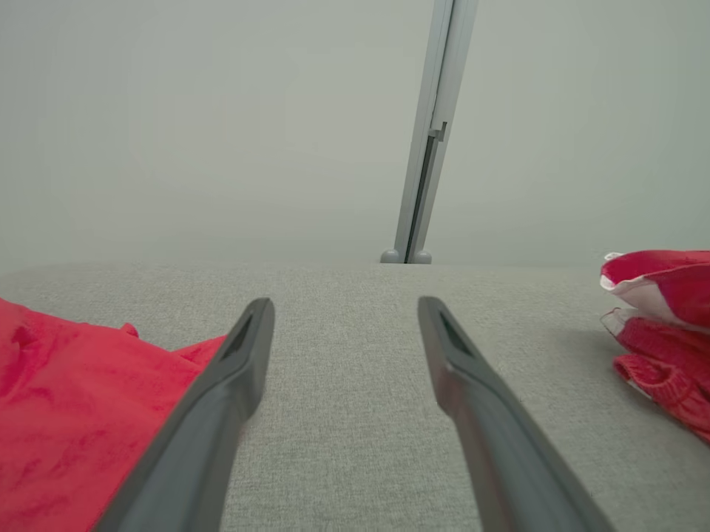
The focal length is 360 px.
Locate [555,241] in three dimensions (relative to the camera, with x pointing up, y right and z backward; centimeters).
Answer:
(5.4, 45.2, -81.3)

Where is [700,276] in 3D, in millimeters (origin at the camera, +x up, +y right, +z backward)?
(-7, 221, -223)

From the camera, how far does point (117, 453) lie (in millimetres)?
176

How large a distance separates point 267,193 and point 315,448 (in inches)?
22.13

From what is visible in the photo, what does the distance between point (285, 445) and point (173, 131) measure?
59.4cm

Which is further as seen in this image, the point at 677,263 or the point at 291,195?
the point at 291,195

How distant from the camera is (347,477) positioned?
18.8cm

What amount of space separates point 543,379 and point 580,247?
0.683 metres

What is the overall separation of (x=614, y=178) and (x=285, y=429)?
0.847m

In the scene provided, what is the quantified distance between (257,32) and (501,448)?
67.0 centimetres

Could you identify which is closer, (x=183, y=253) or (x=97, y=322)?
(x=97, y=322)

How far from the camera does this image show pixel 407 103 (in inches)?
25.59

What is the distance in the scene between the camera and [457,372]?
0.075 meters

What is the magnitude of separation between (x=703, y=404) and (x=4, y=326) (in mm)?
464

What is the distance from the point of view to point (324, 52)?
1.960 feet

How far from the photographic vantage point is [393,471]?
193 millimetres

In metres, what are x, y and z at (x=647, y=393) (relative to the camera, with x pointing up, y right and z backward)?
(-0.089, 0.206, -0.244)

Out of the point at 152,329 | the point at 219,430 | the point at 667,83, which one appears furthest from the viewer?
the point at 667,83

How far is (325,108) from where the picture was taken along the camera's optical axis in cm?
63.6

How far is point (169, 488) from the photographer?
0.053 metres

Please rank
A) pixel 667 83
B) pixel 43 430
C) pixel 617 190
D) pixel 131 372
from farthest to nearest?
pixel 617 190, pixel 667 83, pixel 131 372, pixel 43 430

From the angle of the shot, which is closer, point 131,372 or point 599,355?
point 131,372

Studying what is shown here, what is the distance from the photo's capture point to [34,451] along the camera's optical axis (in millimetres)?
165
